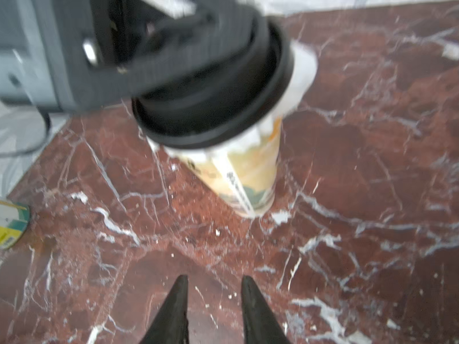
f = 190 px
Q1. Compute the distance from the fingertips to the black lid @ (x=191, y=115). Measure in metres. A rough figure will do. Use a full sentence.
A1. The straight-line distance between the gripper tips and the black lid is 0.08 m.

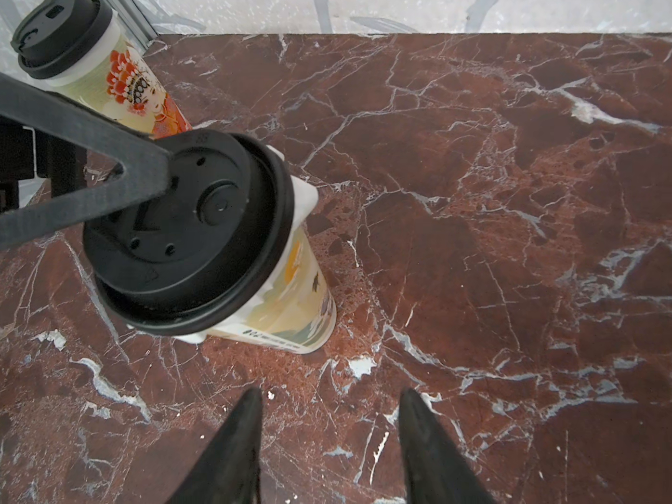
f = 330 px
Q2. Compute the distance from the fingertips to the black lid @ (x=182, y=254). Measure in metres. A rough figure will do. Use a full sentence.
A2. The straight-line distance between the gripper tips and the black lid @ (x=182, y=254) is 0.07 m.

